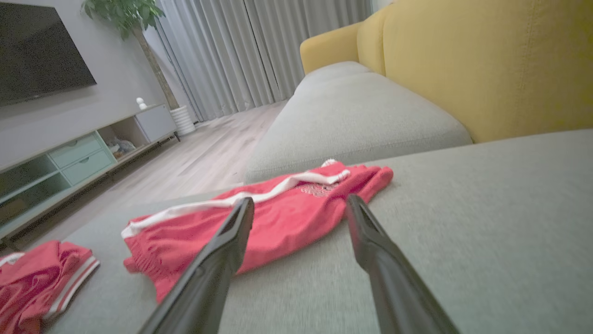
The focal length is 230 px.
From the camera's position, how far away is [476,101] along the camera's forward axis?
489 mm

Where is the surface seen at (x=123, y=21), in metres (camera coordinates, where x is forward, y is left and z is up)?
(2.477, 1.947, 1.846)

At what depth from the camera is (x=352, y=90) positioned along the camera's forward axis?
3.074 ft

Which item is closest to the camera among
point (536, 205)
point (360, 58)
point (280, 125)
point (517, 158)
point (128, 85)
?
point (536, 205)

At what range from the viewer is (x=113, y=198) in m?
1.756

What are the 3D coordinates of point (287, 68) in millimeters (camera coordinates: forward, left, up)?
(3321, 130, 1695)

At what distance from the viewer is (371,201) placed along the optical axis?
270mm

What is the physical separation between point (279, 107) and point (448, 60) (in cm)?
265.0

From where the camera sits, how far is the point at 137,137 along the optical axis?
2416mm

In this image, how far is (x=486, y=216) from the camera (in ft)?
0.682

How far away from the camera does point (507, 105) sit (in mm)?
421

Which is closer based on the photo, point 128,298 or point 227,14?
point 128,298

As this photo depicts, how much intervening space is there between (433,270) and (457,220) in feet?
0.218

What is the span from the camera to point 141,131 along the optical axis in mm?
2380

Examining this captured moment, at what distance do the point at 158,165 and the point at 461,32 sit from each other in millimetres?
2429

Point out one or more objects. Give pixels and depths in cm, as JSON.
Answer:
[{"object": "shorts", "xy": [287, 213], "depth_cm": 25.4}, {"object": "TV cabinet", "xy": [70, 157], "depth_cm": 172.4}]

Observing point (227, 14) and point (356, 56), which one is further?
point (227, 14)

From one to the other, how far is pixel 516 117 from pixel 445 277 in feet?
1.433
